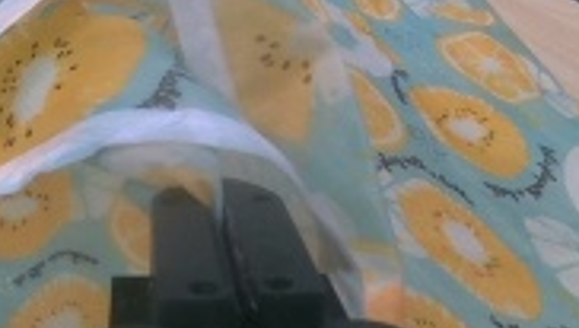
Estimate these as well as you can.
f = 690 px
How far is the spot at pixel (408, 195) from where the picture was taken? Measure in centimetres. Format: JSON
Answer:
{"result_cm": 24.1}
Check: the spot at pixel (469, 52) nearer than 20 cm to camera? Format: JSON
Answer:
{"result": false}
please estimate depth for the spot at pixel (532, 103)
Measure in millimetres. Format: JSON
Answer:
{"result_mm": 291}
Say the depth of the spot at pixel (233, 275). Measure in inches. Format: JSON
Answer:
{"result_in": 3.5}
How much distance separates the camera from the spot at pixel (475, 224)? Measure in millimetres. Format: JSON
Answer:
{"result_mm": 244}
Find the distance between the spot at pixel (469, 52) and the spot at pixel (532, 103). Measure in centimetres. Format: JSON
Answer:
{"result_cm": 3.5}
